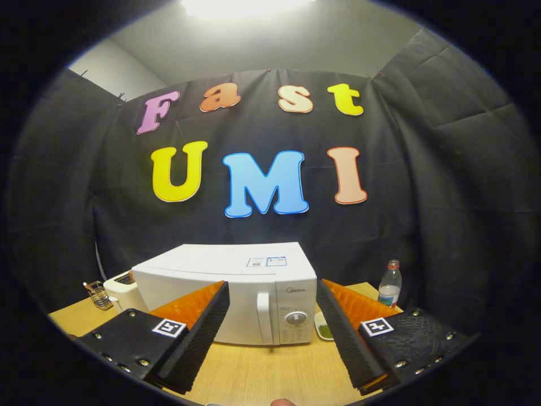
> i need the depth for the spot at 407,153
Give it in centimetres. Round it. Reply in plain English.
From the viewpoint of this photo, the spot at 407,153 is 61 centimetres away.
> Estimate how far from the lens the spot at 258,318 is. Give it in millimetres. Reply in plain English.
The distance from the camera to the spot at 258,318 is 255 millimetres.
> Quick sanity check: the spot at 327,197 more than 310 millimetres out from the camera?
Yes
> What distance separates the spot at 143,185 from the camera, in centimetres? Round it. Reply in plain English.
The z-distance from the camera to the spot at 143,185 is 77 centimetres.
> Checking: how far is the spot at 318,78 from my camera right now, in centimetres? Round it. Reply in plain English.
Seen from the camera, the spot at 318,78 lies at a depth of 82 centimetres.
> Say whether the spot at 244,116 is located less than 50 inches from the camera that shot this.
Yes
